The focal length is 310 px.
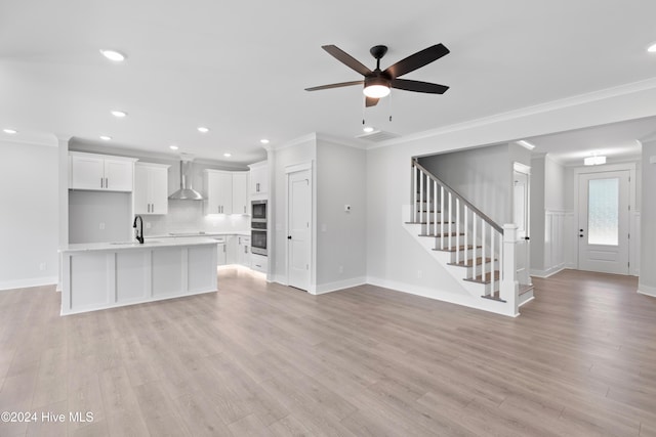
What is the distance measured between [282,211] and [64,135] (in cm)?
395

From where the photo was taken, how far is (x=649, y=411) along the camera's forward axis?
216 cm

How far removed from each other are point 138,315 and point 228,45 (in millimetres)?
3578

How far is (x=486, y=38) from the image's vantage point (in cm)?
246

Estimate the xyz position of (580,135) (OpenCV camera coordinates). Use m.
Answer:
(4.27, -1.40, 5.28)

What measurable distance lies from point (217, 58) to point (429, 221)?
14.2 ft

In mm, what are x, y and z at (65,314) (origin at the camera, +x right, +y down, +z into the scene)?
(-3484, 1277, 4137)

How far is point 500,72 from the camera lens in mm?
3027

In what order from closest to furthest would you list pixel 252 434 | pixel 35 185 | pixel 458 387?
pixel 252 434
pixel 458 387
pixel 35 185

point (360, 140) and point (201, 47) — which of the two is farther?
point (360, 140)

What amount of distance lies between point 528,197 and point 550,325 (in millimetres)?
2850

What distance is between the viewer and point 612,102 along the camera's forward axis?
3.38 m

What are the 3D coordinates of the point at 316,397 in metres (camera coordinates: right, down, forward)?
(-0.09, 1.34, 2.33)

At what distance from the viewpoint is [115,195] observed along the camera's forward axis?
6.63 m

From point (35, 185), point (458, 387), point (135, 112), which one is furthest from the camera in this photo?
point (35, 185)

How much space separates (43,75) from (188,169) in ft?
14.9

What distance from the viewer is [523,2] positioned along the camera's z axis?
205 cm

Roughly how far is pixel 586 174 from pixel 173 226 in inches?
400

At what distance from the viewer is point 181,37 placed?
2449mm

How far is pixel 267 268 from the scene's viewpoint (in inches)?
257

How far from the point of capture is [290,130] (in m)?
5.15

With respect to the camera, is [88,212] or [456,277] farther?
[88,212]

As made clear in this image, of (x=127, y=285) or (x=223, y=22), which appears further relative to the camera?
(x=127, y=285)
